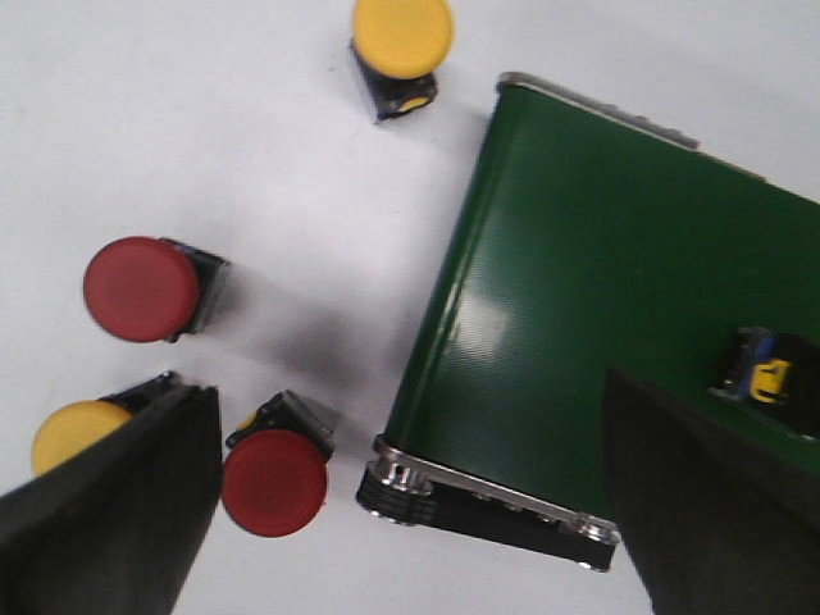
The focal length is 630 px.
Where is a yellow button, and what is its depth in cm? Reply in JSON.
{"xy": [402, 37], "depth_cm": 23.3}
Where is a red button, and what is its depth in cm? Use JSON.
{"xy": [141, 287], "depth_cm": 22.2}
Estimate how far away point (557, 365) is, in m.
0.24
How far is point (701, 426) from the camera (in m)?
0.09
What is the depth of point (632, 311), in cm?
24.8
